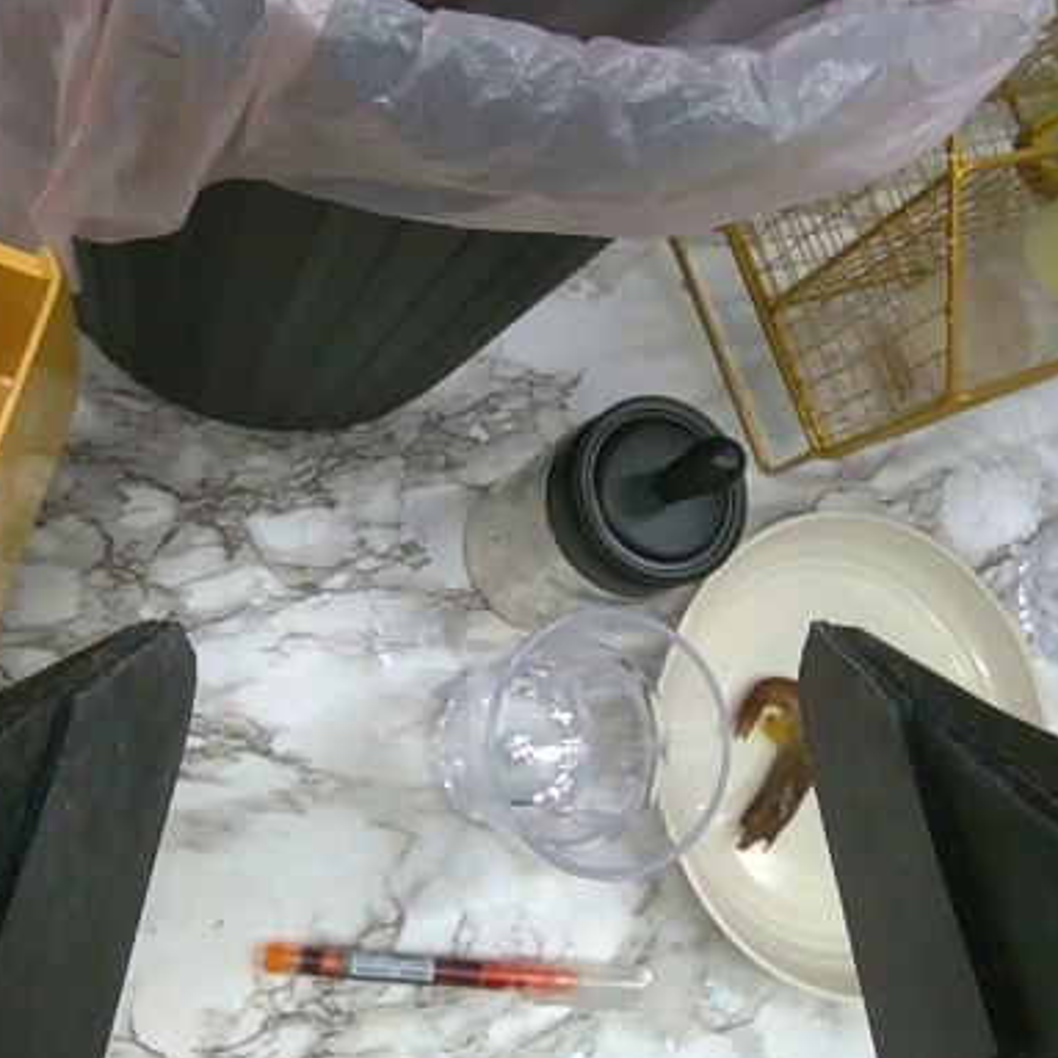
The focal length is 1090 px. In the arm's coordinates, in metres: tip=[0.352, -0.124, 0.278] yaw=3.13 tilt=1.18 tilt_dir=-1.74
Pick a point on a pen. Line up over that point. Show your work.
Pen: at (562, 984)
Going straight down, the gripper lands at: (252, 756)
Error right in the image ≈ 0.117 m
Error up in the image ≈ -0.081 m
Image right, in the arm's axes = (cos(yaw), sin(yaw)) = (cos(3.13), sin(3.13)) = (-1.000, 0.012)
Image up, in the arm's axes = (-sin(yaw), cos(yaw)) = (-0.012, -1.000)
Move = error right * image right + error up * image up = 0.117 * (-1.000, 0.012) + (-0.081) * (-0.012, -1.000) = (-0.116, 0.082) m
Target = tip + move = (0.352, -0.124) + (-0.116, 0.082) = (0.236, -0.042) m
Length of the move = sqrt((-0.116)^2 + 0.082^2) = 0.142 m
Lined up already (within 0.02 m)? 0.142 >= 0.02, so no
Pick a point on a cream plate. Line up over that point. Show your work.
Cream plate: at (860, 570)
Going straight down, the gripper lands at: (252, 756)
Error right in the image ≈ 0.256 m
Error up in the image ≈ 0.086 m
Image right, in the arm's axes = (cos(yaw), sin(yaw)) = (cos(3.13), sin(3.13)) = (-1.000, 0.012)
Image up, in the arm's axes = (-sin(yaw), cos(yaw)) = (-0.012, -1.000)
Move = error right * image right + error up * image up = 0.256 * (-1.000, 0.012) + 0.086 * (-0.012, -1.000) = (-0.257, -0.083) m
Target = tip + move = (0.352, -0.124) + (-0.257, -0.083) = (0.095, -0.207) m
Length of the move = sqrt((-0.257)^2 + (-0.083)^2) = 0.270 m
Lined up already (within 0.02 m)? 0.270 >= 0.02, so no
